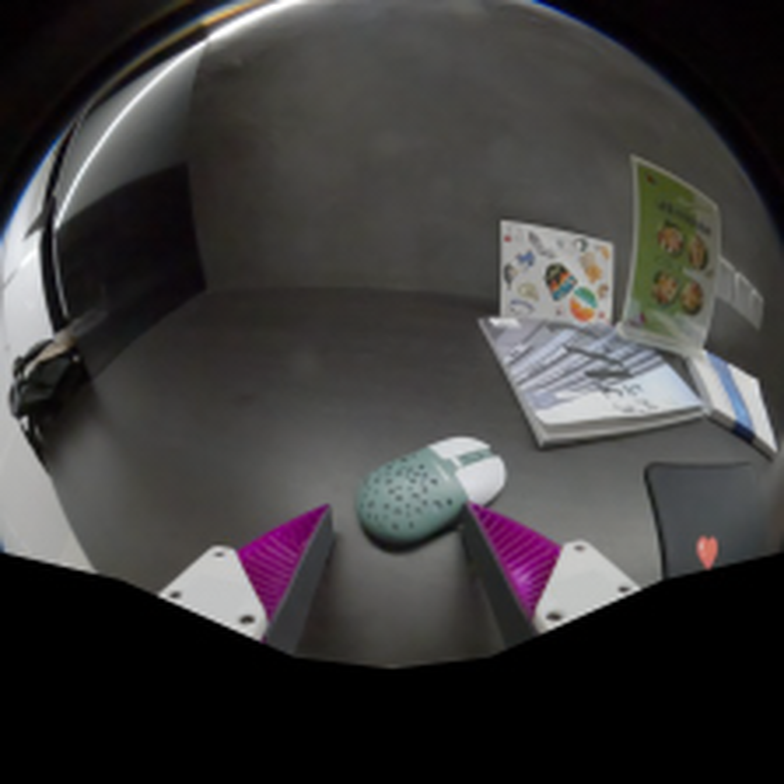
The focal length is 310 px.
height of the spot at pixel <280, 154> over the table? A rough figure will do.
about 29 centimetres
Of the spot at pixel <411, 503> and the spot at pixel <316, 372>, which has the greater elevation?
the spot at pixel <411, 503>
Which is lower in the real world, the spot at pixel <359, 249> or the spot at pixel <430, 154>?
the spot at pixel <359, 249>
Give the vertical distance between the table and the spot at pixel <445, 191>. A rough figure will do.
about 19 centimetres
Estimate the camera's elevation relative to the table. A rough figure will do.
about 19 centimetres
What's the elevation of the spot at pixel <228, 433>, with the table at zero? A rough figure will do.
about 0 centimetres
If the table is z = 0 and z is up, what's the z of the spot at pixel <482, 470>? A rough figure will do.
about 3 centimetres
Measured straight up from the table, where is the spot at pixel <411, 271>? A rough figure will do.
about 4 centimetres
